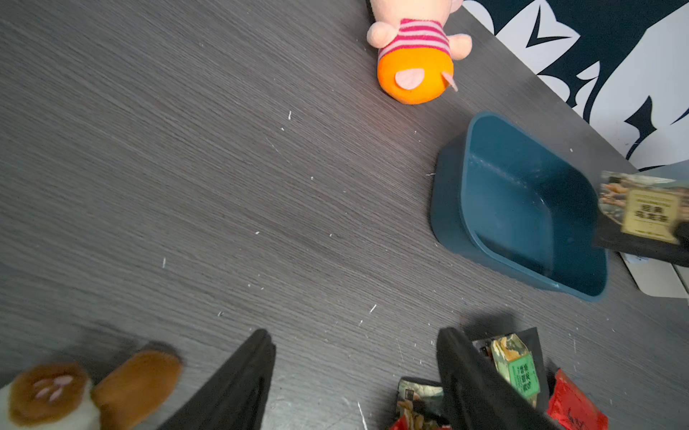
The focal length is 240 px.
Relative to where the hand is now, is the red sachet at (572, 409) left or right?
Right

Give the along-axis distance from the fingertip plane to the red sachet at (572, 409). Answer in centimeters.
9.7cm

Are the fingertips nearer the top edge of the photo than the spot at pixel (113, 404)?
Yes

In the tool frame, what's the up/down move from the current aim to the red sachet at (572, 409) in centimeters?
Down 25.3cm

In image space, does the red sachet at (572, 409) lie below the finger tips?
Yes

